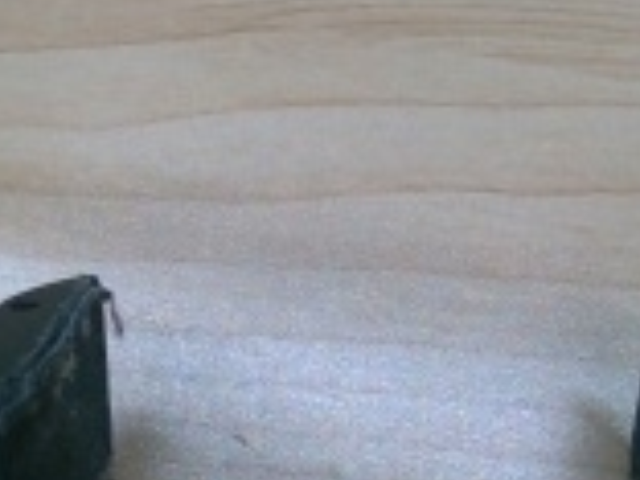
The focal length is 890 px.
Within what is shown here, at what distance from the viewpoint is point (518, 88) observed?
0.137m

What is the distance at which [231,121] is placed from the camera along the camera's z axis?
0.132 meters

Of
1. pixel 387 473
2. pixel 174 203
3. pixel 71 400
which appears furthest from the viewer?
pixel 174 203

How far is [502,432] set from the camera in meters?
0.107

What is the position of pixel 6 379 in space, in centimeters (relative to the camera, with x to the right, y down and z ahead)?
(-2.4, 1.1, 6.6)

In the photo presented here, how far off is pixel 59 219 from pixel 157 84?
0.027m

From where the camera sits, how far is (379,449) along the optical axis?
0.105m

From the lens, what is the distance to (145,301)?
0.115 metres

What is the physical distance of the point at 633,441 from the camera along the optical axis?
0.102 metres

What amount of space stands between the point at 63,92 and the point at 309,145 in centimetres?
3.8

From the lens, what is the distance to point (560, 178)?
5.02 inches

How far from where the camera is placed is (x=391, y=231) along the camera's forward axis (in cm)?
12.2

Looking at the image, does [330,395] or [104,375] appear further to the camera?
[330,395]

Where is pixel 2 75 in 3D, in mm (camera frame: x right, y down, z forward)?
(-48, -25, 136)

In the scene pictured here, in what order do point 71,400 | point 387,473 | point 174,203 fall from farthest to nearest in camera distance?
point 174,203 > point 387,473 > point 71,400

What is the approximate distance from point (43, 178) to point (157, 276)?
0.078 feet

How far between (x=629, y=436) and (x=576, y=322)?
0.016 metres

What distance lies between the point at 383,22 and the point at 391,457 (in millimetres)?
71

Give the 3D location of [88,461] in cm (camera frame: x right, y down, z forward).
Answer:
(-2.1, 2.0, 8.0)

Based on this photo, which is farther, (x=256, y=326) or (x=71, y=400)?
(x=256, y=326)

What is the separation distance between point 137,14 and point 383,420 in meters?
0.077

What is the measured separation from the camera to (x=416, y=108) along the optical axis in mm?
134
